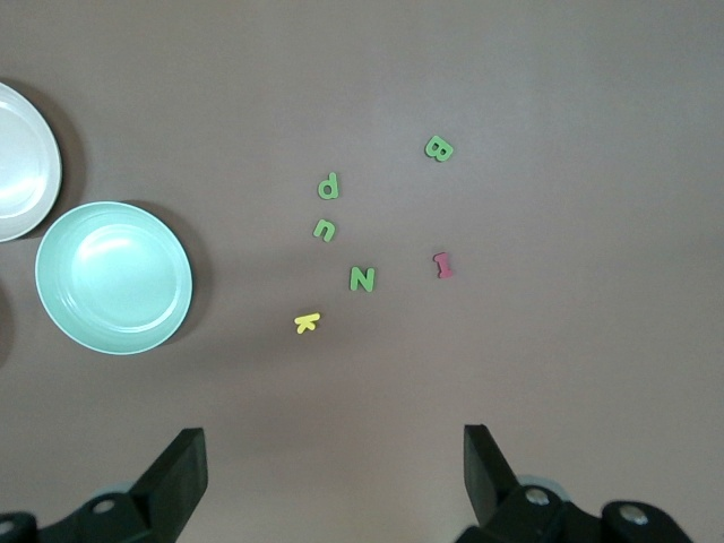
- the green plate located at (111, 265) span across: 19.8 cm
